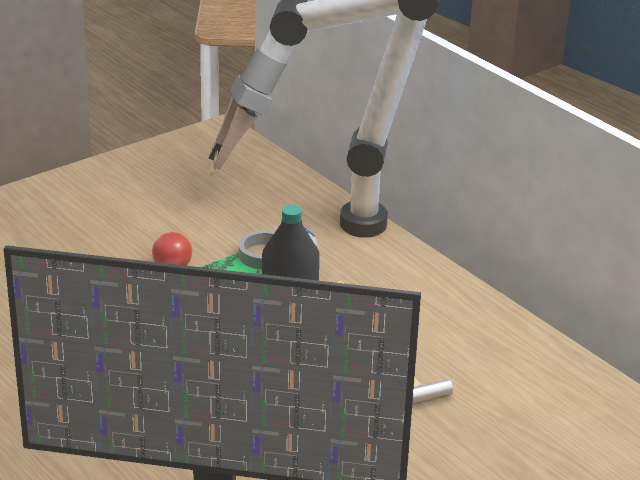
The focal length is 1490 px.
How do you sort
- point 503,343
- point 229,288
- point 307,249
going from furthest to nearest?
point 503,343, point 307,249, point 229,288

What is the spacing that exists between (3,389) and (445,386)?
69.8 centimetres

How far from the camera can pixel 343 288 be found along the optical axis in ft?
6.03

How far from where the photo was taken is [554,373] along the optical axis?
2.43 meters

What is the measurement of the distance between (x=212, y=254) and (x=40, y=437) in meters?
0.73

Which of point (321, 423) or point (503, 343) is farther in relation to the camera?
point (503, 343)

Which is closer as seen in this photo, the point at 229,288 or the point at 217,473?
the point at 229,288

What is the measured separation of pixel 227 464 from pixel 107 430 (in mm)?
169

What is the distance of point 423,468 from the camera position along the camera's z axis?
222.5 cm

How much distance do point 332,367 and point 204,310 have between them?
0.18m

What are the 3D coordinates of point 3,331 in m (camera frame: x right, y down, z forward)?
(-0.528, 0.153, 2.487)

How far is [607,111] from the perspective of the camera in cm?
486.0

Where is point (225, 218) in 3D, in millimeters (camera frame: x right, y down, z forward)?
(-178, -41, 2812)

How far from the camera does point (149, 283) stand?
6.167 ft

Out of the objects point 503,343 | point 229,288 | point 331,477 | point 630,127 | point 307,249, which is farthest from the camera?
point 630,127

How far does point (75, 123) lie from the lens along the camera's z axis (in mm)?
4358

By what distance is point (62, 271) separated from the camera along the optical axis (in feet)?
6.21

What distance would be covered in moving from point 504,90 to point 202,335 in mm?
898

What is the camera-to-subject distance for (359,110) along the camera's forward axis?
2.93 m

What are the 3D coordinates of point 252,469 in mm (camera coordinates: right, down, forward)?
(-91, 310, 2016)

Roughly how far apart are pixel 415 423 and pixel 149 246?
67.2cm

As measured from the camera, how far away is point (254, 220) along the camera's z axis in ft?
9.22
